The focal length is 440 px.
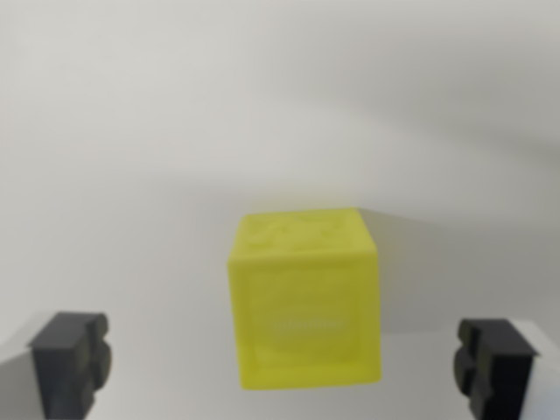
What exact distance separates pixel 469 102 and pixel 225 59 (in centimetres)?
10.5

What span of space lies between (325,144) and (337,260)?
61 millimetres

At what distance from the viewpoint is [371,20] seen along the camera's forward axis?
0.182 meters

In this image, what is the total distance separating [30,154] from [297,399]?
17.5cm

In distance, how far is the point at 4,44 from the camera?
0.185 m

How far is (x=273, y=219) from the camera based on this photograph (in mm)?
196

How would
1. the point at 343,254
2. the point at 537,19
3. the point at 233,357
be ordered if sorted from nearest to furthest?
the point at 343,254 < the point at 537,19 < the point at 233,357

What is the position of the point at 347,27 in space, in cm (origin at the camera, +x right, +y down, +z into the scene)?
(2.5, -7.6, 18.3)

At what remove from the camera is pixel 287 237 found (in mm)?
173

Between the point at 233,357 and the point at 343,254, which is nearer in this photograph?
the point at 343,254

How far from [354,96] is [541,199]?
97 mm

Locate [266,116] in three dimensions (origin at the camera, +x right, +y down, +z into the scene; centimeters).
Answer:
(-0.9, -4.1, 19.3)

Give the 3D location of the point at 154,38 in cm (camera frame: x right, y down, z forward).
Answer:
(-5.5, -7.2, 18.5)

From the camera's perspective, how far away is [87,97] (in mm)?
191

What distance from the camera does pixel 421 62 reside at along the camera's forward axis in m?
0.187

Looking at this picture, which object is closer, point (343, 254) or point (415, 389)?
point (343, 254)

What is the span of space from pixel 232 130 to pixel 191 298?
0.084 meters

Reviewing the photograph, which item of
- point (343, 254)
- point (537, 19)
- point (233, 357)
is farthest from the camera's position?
point (233, 357)

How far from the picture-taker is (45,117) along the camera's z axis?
19.4cm

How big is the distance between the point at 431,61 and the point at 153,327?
17.8 cm

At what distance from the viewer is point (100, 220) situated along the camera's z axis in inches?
8.11

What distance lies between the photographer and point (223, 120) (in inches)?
7.61

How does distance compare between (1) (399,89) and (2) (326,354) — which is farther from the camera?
(1) (399,89)
